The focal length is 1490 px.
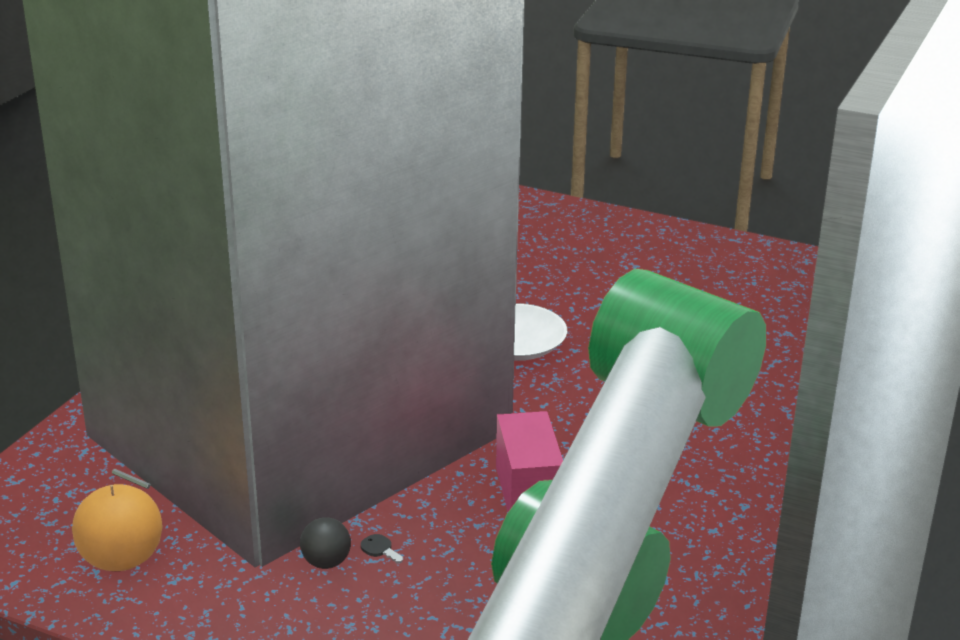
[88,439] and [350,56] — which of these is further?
[88,439]

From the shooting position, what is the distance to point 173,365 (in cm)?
128.3

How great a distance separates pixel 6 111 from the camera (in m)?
3.975

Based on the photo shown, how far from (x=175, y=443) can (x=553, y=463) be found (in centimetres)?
33.8

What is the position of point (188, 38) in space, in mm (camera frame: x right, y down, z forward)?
(-211, -204, 1083)

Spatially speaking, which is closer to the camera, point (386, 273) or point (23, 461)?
point (386, 273)

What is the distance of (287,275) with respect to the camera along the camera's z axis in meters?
1.195

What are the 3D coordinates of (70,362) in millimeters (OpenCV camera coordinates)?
(-793, 82, 2896)

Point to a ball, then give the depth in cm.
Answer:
[325,543], 127.8 cm

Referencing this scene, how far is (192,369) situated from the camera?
126.0cm

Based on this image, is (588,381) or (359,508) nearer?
(359,508)

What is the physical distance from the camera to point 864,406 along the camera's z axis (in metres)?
0.941

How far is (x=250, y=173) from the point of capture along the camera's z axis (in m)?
1.128

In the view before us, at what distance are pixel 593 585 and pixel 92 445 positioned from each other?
2.528 feet

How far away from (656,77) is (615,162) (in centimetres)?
60.9

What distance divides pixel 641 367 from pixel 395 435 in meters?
0.438

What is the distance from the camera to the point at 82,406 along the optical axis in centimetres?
145.7

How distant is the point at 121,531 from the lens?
1259 millimetres
